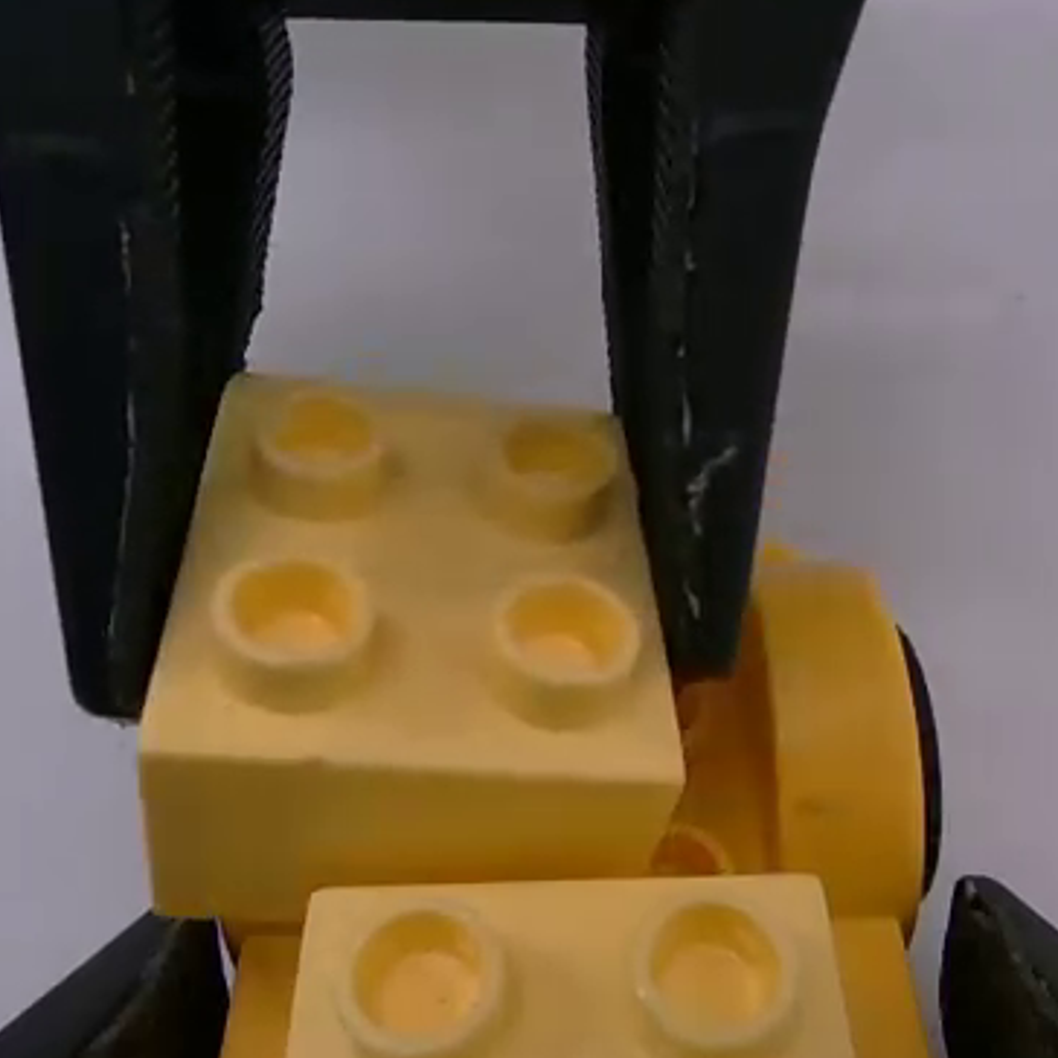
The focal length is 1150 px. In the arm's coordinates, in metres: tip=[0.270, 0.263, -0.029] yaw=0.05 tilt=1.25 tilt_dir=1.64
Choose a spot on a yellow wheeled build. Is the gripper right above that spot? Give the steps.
Yellow wheeled build: at (847, 728)
Where the gripper would land: (590, 951)
Error right in the picture ≈ 0.020 m
Error up in the picture ≈ 0.009 m
Picture right, in the arm's axes = (cos(yaw), sin(yaw)) = (cos(0.05), sin(0.05)) = (0.999, 0.050)
Picture up, in the arm's axes = (-sin(yaw), cos(yaw)) = (-0.050, 0.999)
Move = error right * picture right + error up * picture up = 0.020 * (0.999, 0.050) + 0.009 * (-0.050, 0.999) = (0.020, 0.010) m
Target = tip + move = (0.270, 0.263) + (0.020, 0.010) = (0.290, 0.273) m
Length of the move = sqrt(0.020^2 + 0.010^2) = 0.022 m
Lined up (within 0.02 m)? 0.022 >= 0.02, so no
